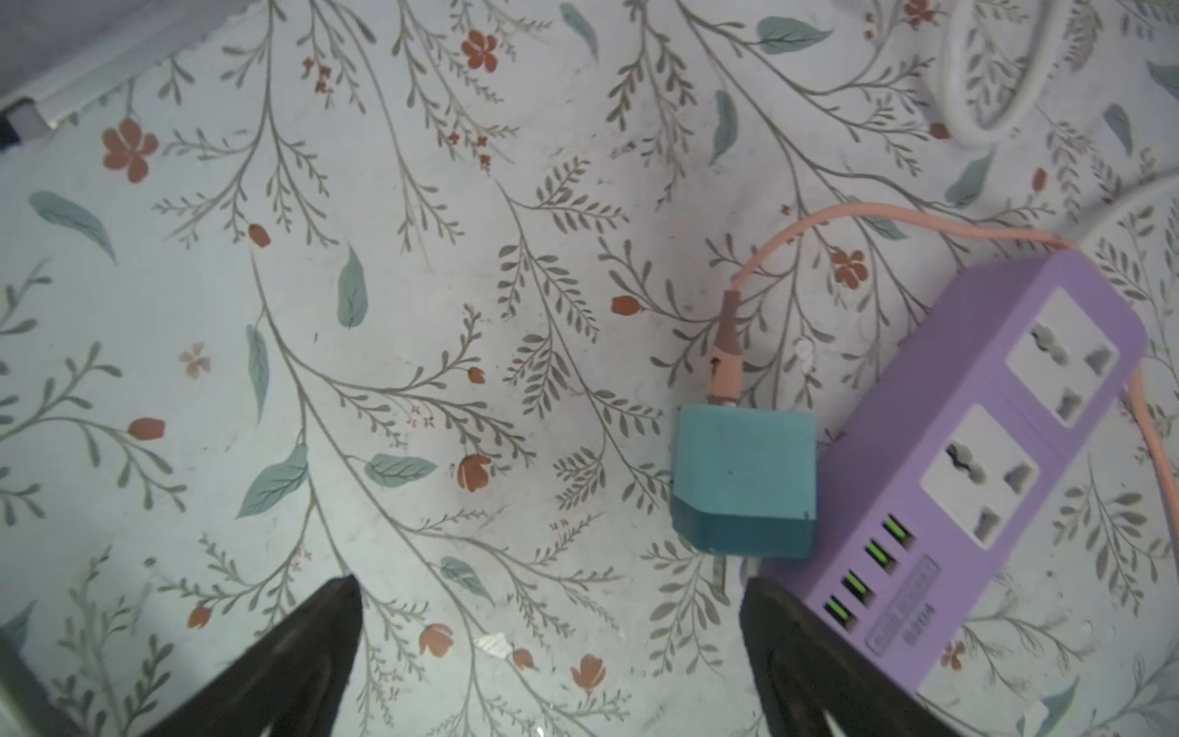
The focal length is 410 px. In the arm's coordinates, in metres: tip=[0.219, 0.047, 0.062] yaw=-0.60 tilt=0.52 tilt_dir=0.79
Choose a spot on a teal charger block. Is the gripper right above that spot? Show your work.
Teal charger block: pixel (744, 484)
Spot straight below the gripper: (546, 520)
Offset right in the image ≈ 0.061 m
Offset up in the image ≈ 0.017 m
Image right, in the arm's axes = (cos(yaw), sin(yaw)) = (cos(-0.60), sin(-0.60)) = (0.825, -0.565)
Image up, in the arm's axes = (-sin(yaw), cos(yaw)) = (0.565, 0.825)
Move = offset right × image right + offset up × image up = 0.061 × (0.825, -0.565) + 0.017 × (0.565, 0.825) = (0.060, -0.020) m
Goal = tip + move = (0.219, 0.047) + (0.060, -0.020) = (0.279, 0.027) m
Length of the move = √(0.060² + (-0.020)²) = 0.063 m
Lined up (within 0.02 m)? 0.063 ≥ 0.02, so no
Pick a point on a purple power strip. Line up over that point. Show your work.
Purple power strip: pixel (995, 446)
Spot straight below the gripper: (546, 520)
Offset right in the image ≈ 0.142 m
Offset up in the image ≈ 0.027 m
Image right, in the arm's axes = (cos(yaw), sin(yaw)) = (cos(-0.60), sin(-0.60)) = (0.825, -0.565)
Image up, in the arm's axes = (-sin(yaw), cos(yaw)) = (0.565, 0.825)
Move = offset right × image right + offset up × image up = 0.142 × (0.825, -0.565) + 0.027 × (0.565, 0.825) = (0.132, -0.058) m
Goal = tip + move = (0.219, 0.047) + (0.132, -0.058) = (0.351, -0.011) m
Length of the move = √(0.132² + (-0.058)²) = 0.144 m
Already lined up (within 0.02 m)? 0.144 ≥ 0.02, so no
